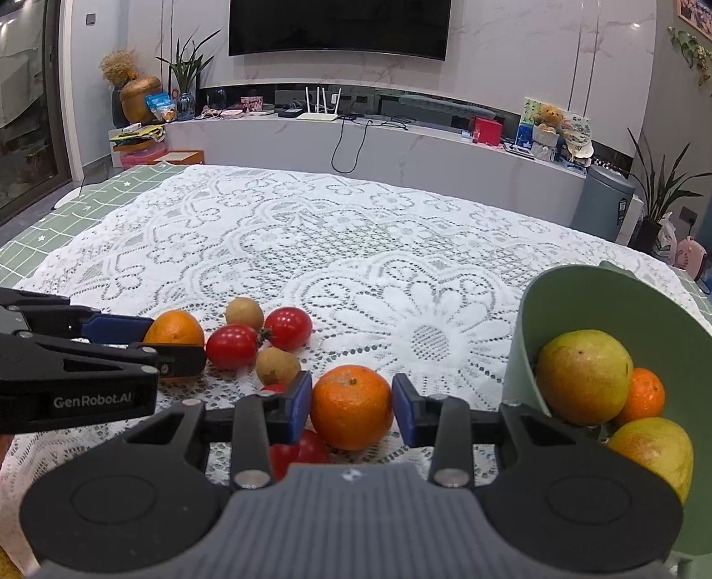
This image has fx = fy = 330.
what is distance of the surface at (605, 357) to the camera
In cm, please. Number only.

15.7

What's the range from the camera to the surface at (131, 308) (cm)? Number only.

24.4

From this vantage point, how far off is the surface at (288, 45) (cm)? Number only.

149.3

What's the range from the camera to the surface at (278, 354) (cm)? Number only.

19.1

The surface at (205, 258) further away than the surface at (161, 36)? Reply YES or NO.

NO.

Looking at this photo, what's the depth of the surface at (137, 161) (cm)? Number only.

169.7

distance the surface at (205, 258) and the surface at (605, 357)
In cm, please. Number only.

34.0

